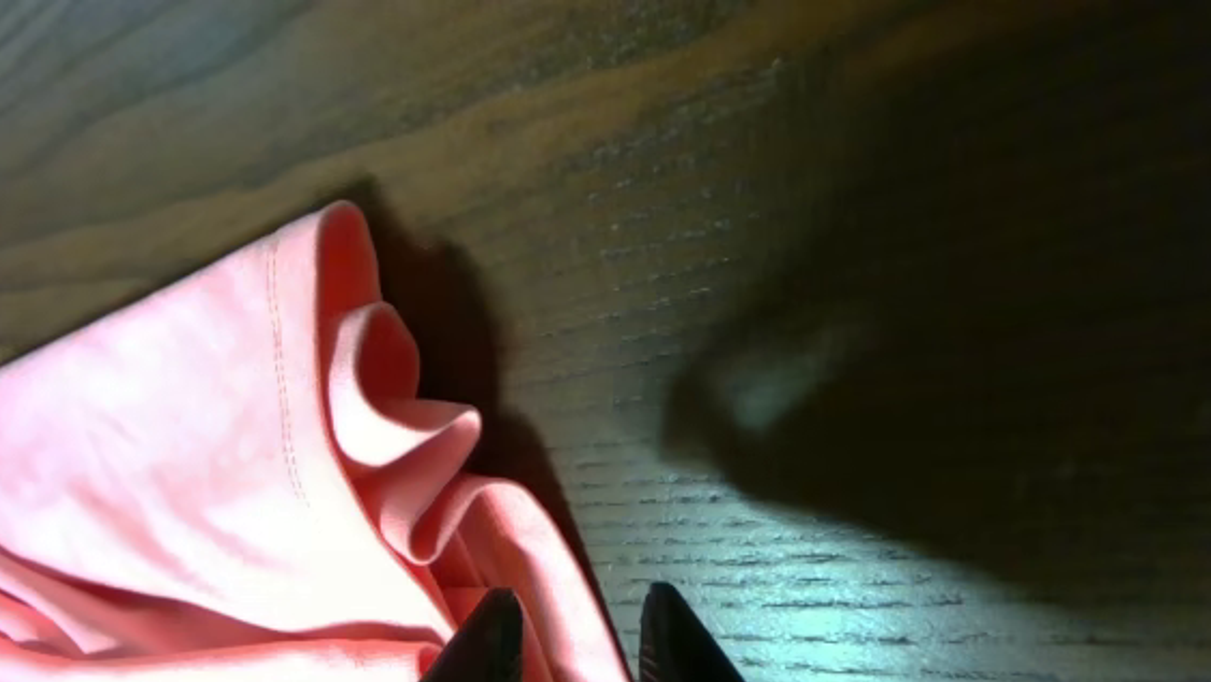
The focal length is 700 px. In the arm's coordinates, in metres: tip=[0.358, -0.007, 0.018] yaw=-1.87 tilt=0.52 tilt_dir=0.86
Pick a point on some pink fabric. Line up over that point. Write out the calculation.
Pink fabric: at (207, 541)
Where the gripper would land: (665, 547)
Offset right in the image ≈ -0.103 m
Offset up in the image ≈ -0.015 m
Image right, in the arm's axes = (cos(yaw), sin(yaw)) = (cos(-1.87), sin(-1.87)) = (-0.295, -0.956)
Image up, in the arm's axes = (-sin(yaw), cos(yaw)) = (0.956, -0.295)
Move = offset right × image right + offset up × image up = -0.103 × (-0.295, -0.956) + (-0.015) × (0.956, -0.295) = (0.016, 0.103) m
Goal = tip + move = (0.358, -0.007) + (0.016, 0.103) = (0.374, 0.096) m
Distance to move = √(0.016² + 0.103²) = 0.104 m
Lined up already (within 0.02 m)? 0.104 ≥ 0.02, so no
